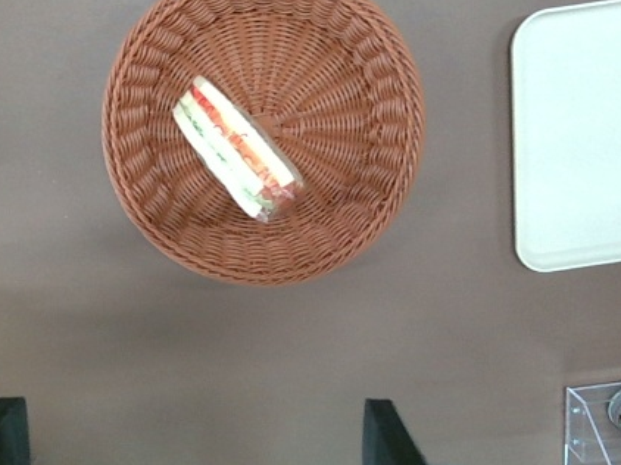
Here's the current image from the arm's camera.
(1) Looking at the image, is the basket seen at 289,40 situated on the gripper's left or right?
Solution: right
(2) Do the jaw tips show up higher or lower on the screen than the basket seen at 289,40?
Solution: lower
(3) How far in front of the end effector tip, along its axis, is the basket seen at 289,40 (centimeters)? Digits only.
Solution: 40.4
